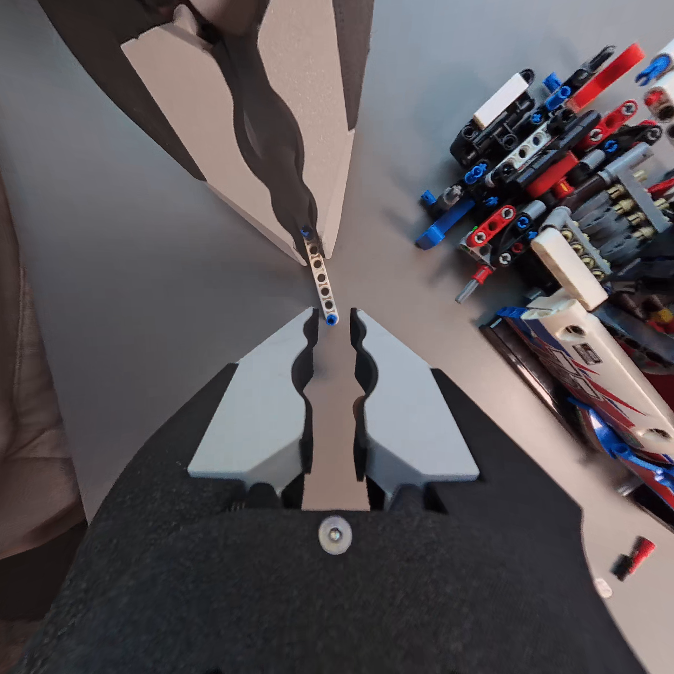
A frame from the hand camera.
Am I right that pixel (295, 464) is closer to the camera than pixel (213, 133), or not? (Y/N)

Y

Am I right that pixel (100, 673) is closer to the camera than pixel (381, 28), or not? (Y/N)

Y

Am I right that pixel (266, 325) is closer to the camera than pixel (334, 644), or not? (Y/N)

N

What's the depth of pixel (560, 345) in this frame (cm)?

It's roughly 13.3 cm from the lens.

How far is pixel (381, 28) from pixel (100, 673) (cm)?

Roughly 23.8 cm.

